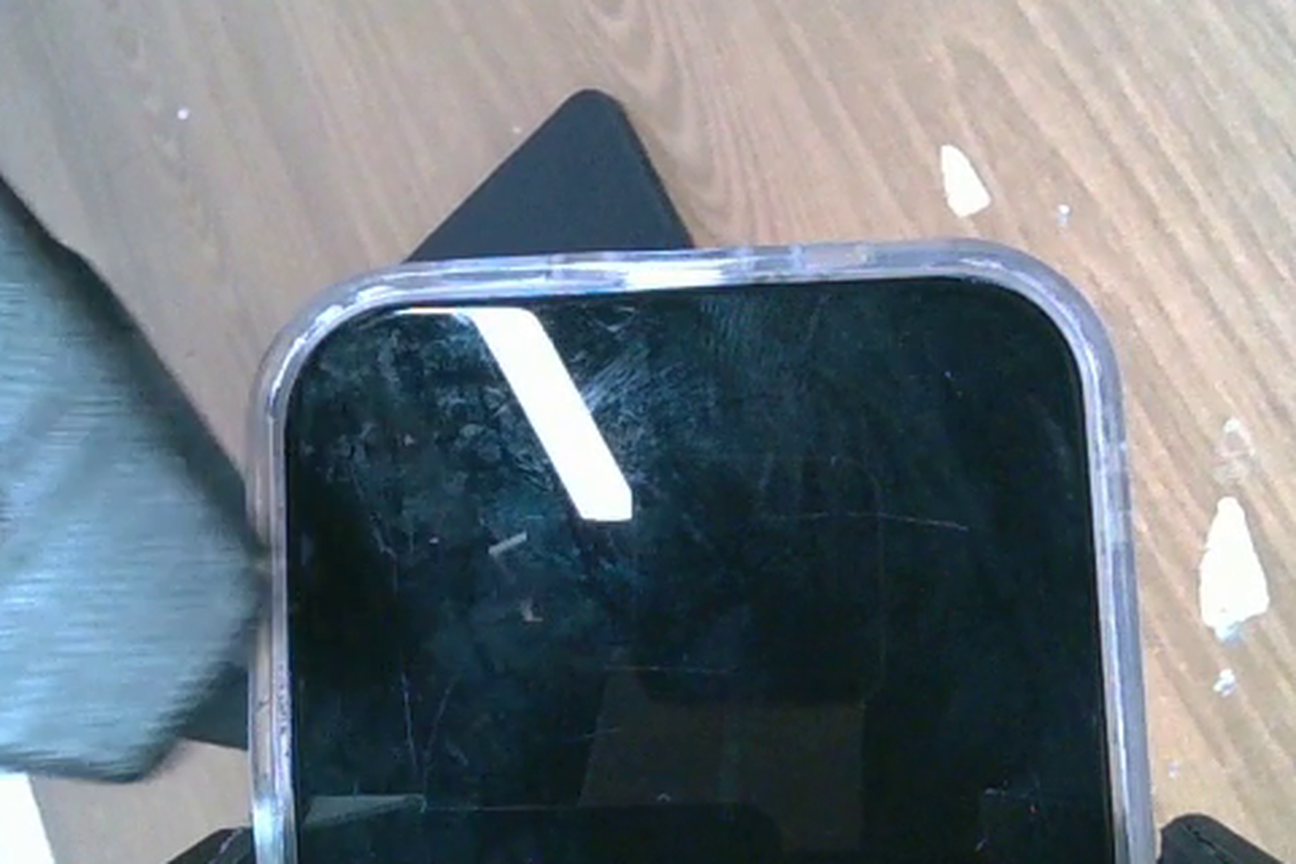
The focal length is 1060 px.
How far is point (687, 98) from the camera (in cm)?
30.0
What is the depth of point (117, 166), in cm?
46.8
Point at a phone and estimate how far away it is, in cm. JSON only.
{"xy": [700, 768], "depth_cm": 8.1}
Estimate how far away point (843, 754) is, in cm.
8.1
